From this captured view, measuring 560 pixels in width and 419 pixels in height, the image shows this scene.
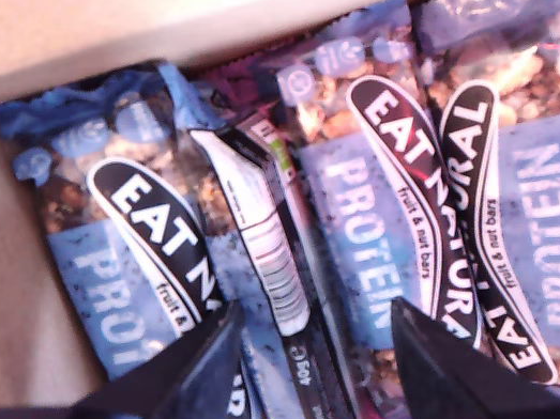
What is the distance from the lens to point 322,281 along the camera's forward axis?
143mm

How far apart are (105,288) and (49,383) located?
0.024 m

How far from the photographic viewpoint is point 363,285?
141 mm

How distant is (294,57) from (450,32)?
42mm

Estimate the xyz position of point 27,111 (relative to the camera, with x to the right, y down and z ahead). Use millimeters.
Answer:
(-58, -22, 114)

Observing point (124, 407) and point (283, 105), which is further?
point (283, 105)

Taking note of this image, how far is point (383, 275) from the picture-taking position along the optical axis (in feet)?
0.452

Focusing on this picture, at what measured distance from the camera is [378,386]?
153 mm

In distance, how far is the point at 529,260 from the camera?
0.128 m

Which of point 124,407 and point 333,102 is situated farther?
point 333,102

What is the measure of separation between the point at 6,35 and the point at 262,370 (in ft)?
0.317

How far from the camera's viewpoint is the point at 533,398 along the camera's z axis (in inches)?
3.08

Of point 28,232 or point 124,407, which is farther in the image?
point 28,232

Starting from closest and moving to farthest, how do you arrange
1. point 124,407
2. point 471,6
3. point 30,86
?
point 124,407 → point 30,86 → point 471,6

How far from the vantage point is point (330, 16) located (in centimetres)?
12.3

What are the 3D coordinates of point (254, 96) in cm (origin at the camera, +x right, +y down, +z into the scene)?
(-0.8, -3.3, 14.3)

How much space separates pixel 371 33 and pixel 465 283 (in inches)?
2.90

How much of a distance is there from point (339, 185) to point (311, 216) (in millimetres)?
15

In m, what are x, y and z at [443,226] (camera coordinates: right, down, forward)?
(0.045, 0.005, 0.131)

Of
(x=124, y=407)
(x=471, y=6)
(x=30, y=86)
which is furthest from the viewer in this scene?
(x=471, y=6)

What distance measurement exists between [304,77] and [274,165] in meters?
0.026

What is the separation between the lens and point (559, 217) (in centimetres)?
12.2

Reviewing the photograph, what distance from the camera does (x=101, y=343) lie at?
0.123 metres
